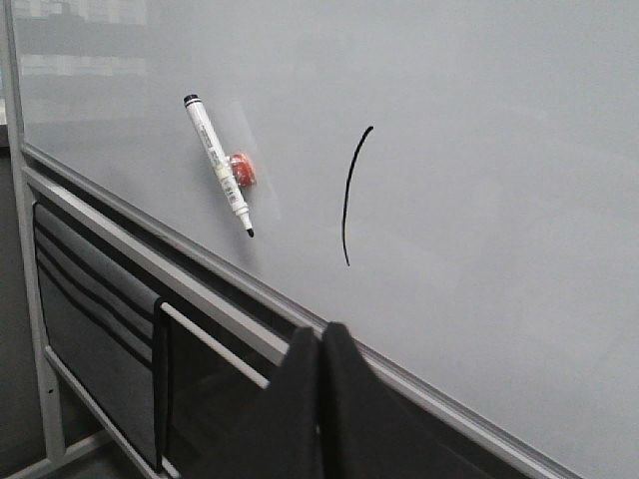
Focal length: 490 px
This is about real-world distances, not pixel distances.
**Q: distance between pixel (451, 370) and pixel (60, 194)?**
About 654 millimeters apart.

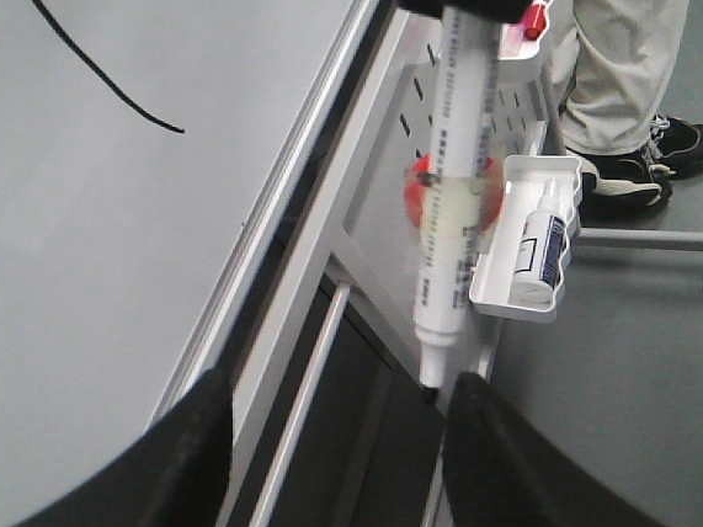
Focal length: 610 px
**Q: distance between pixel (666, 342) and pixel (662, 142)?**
About 390 millimeters apart.

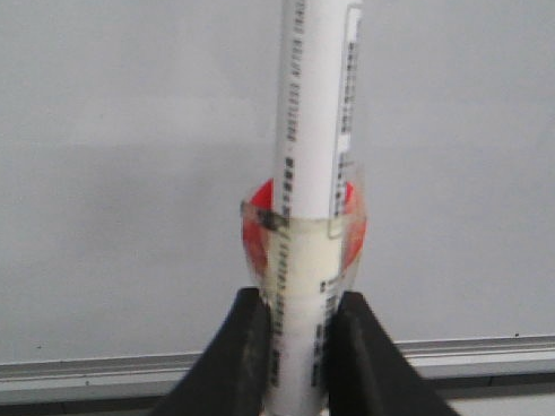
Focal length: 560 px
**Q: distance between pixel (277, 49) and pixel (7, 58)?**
About 72 millimeters apart.

